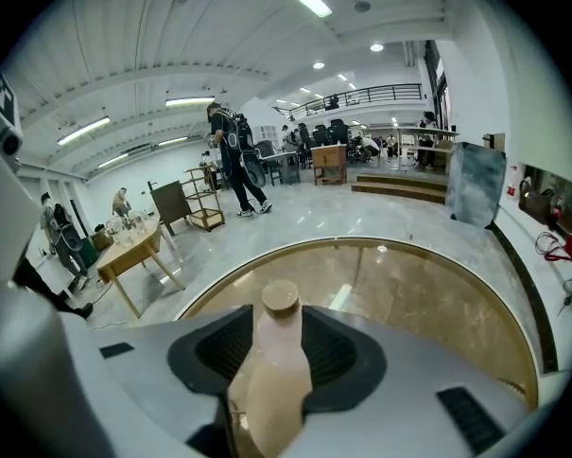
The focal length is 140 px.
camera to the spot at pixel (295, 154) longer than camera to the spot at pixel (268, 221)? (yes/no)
Yes.
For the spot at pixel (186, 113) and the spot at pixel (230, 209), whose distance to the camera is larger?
The spot at pixel (186, 113).
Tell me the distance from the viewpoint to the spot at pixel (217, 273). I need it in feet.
3.2ft.
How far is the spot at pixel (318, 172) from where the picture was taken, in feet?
10.1ft.
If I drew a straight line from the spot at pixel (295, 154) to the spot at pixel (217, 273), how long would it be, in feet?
10.8ft.
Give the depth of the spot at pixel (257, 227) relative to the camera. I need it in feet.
5.1ft.
